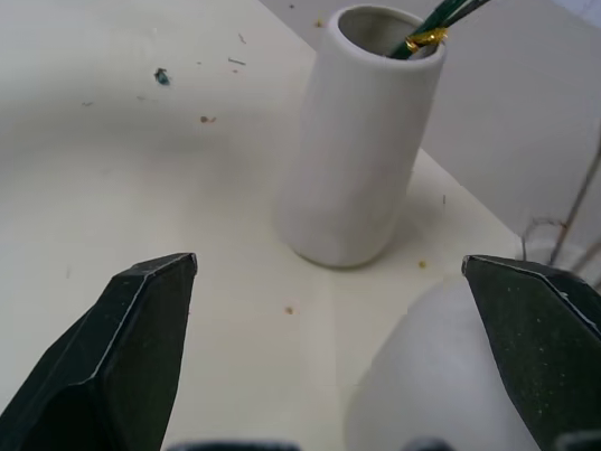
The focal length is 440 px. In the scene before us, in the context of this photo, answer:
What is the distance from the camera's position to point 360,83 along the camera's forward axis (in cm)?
20.1

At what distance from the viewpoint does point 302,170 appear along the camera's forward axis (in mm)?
255

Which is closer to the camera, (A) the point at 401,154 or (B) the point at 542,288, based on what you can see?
(B) the point at 542,288

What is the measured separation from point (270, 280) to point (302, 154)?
0.083 m

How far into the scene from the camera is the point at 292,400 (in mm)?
236

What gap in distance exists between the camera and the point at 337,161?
0.767 feet

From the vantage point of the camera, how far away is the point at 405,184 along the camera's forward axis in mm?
260

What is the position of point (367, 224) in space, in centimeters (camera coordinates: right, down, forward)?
(4.0, -0.1, 26.5)

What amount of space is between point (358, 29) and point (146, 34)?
0.931 ft

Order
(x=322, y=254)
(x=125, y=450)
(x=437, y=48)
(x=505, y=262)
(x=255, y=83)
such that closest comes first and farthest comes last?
1. (x=125, y=450)
2. (x=505, y=262)
3. (x=437, y=48)
4. (x=322, y=254)
5. (x=255, y=83)

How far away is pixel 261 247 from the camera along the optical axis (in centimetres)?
29.4

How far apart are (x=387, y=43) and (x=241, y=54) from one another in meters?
0.241

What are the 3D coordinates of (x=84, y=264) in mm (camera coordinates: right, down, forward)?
(-129, 23, 261)

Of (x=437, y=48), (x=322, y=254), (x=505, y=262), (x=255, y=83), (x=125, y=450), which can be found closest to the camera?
(x=125, y=450)

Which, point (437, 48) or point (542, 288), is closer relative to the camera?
point (542, 288)

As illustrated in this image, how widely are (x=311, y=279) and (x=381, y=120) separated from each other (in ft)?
0.388

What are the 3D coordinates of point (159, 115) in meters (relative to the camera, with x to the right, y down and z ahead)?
(-0.114, -0.089, 0.355)

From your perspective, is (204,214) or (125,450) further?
(204,214)

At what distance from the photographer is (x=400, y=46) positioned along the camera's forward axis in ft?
0.721

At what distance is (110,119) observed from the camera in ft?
1.123

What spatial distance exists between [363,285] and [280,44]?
28.9cm

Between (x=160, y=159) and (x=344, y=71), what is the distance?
17.6 cm

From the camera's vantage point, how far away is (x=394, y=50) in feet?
0.736
